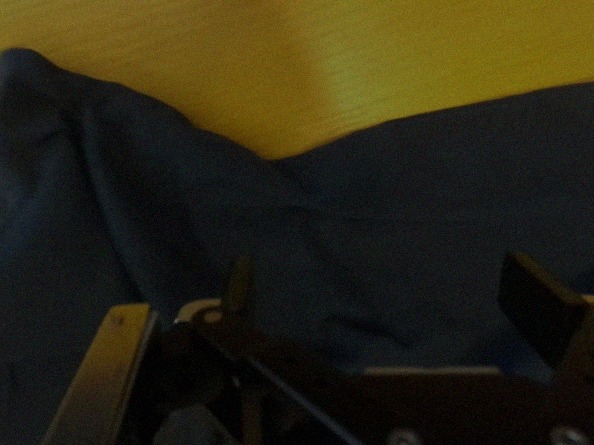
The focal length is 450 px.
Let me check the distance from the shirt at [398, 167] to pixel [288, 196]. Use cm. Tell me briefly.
Straight-line distance, the shirt at [398, 167] to pixel [288, 196]: 6.7 centimeters.
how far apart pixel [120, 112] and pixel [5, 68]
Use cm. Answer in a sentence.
Pixel [5, 68] lies at a distance from pixel [120, 112] of about 5.6 centimeters.
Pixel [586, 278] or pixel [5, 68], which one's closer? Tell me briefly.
Depth-wise, of pixel [5, 68] and pixel [586, 278], the nearer is pixel [5, 68].
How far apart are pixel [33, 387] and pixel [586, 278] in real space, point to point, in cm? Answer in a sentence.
The vector from pixel [33, 387] to pixel [586, 278] has a length of 34.8 centimeters.
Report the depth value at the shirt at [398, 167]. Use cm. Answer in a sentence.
Looking through the camera, the shirt at [398, 167] is about 26.5 centimeters away.
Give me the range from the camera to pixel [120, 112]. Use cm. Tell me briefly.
The picture puts pixel [120, 112] at a depth of 23.7 centimeters.
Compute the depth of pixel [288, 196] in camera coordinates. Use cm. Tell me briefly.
Measured from the camera, pixel [288, 196] is 25.9 centimeters away.
